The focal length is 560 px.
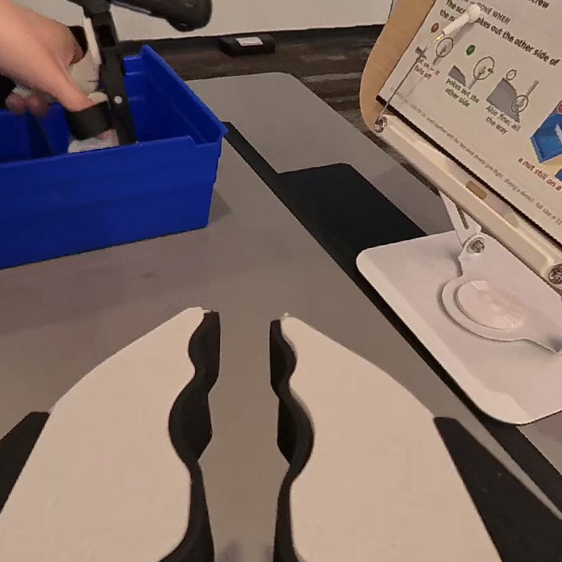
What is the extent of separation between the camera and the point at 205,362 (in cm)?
11.7

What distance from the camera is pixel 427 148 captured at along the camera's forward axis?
0.431 metres

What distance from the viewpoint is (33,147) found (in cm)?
61.7

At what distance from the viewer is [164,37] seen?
10.076ft

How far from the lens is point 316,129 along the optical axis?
0.786 metres

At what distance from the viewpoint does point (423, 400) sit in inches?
17.04

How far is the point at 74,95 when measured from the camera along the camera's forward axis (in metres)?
0.460

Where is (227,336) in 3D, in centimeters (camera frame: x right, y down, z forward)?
(-4.5, 5.0, 46.1)

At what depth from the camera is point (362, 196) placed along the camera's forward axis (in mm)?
665

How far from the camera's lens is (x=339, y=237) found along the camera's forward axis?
59.3 centimetres
